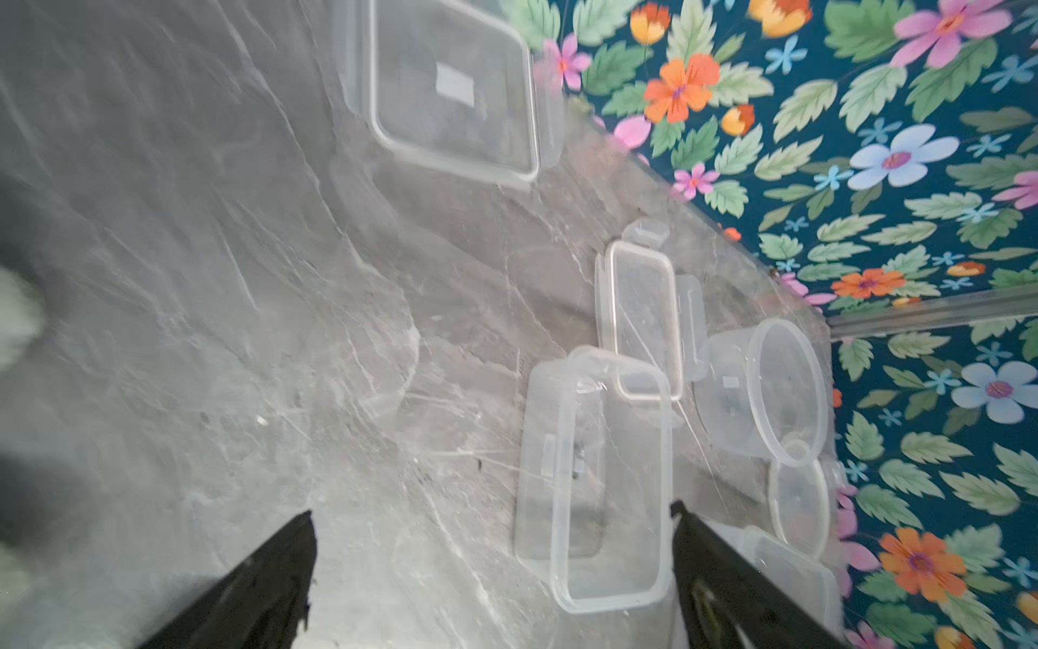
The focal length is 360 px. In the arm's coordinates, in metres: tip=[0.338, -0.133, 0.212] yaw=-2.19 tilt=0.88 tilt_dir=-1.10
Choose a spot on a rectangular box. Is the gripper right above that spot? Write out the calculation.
Rectangular box: pixel (594, 482)
Where the gripper would land: (368, 475)
Offset right in the picture: about 0.213 m
Offset up in the picture: about -0.016 m
Picture right, in the arm's axes = (cos(yaw), sin(yaw)) = (cos(-2.19), sin(-2.19)) = (-0.580, -0.814)
Picture up, in the arm's axes = (-sin(yaw), cos(yaw)) = (0.814, -0.580)
Move = offset right * picture right + offset up * picture up = 0.213 * (-0.580, -0.814) + (-0.016) * (0.814, -0.580) = (-0.137, -0.164) m
Target = tip + move = (0.338, -0.133) + (-0.137, -0.164) = (0.201, -0.297) m
Length of the move = sqrt((-0.137)^2 + (-0.164)^2) = 0.214 m
Lined up (within 0.02 m)? 0.214 >= 0.02, so no
